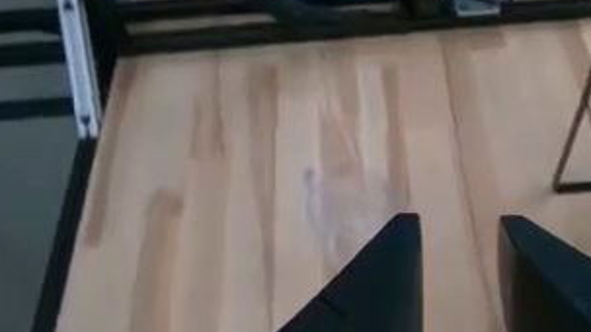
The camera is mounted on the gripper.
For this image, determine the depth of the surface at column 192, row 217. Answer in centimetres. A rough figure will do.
64 cm
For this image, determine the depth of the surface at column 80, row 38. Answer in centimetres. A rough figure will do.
70 cm
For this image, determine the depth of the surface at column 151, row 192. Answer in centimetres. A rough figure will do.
66 cm
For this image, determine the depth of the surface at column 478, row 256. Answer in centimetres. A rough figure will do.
56 cm
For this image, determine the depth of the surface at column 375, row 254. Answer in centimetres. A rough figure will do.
9 cm
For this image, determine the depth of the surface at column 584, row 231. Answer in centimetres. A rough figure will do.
56 cm
